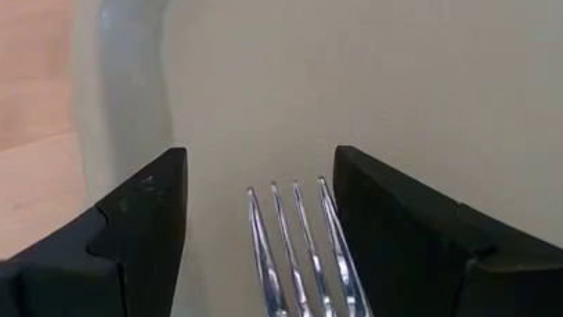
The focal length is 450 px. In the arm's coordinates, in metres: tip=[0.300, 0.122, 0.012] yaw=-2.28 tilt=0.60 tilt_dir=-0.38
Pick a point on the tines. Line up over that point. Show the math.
Tines: pixel (317, 274)
Spot straight below the gripper: (268, 176)
Gap right in the picture: about 0.013 m
Gap up in the picture: about -0.026 m
Picture right, in the arm's axes = (cos(yaw), sin(yaw)) = (cos(-2.28), sin(-2.28)) = (-0.651, -0.759)
Picture up, in the arm's axes = (-sin(yaw), cos(yaw)) = (0.759, -0.651)
Move = gap right * picture right + gap up * picture up = 0.013 * (-0.651, -0.759) + (-0.026) * (0.759, -0.651) = (-0.028, 0.007) m
New position = tip + move = (0.300, 0.122) + (-0.028, 0.007) = (0.272, 0.129) m
Length of the move = sqrt((-0.028)^2 + 0.007^2) = 0.029 m
Lined up before moving (within 0.02 m)? 0.029 >= 0.02, so no
